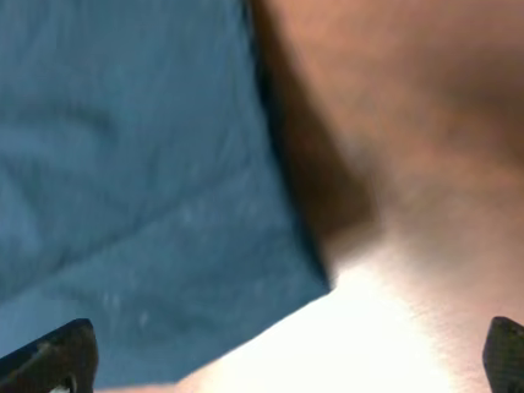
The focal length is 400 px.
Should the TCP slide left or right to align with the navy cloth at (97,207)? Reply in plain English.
To line up with the navy cloth at (97,207), the gripper must shift left.

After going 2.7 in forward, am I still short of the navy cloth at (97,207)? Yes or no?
Yes

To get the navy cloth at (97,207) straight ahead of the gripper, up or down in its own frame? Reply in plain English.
For pointing at the navy cloth at (97,207), the required vertical shift in the tool frame is down.

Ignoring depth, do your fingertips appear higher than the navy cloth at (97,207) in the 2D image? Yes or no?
No.

